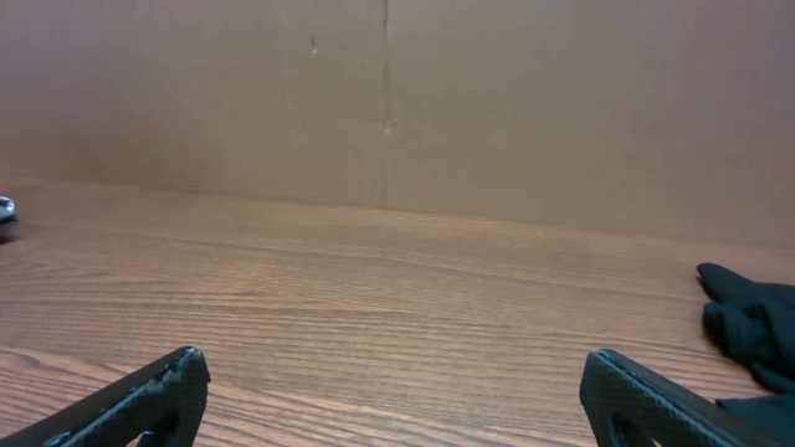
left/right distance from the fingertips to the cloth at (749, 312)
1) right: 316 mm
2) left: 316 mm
1) right: 316 mm
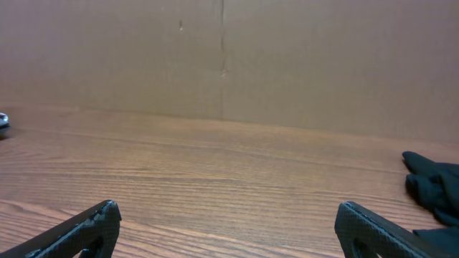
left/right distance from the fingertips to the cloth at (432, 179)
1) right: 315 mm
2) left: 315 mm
1) right: 315 mm
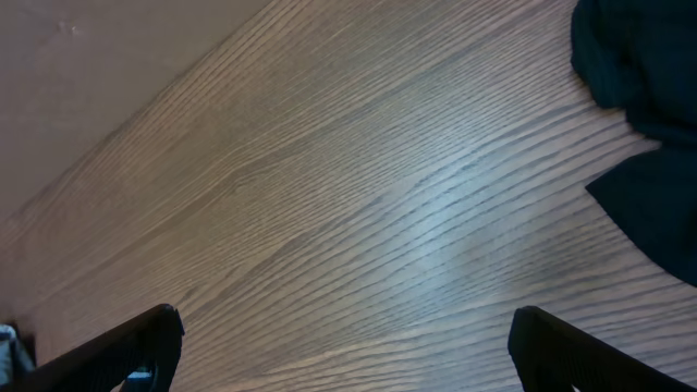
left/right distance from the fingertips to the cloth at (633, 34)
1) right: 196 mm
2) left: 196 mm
1) right: 196 mm
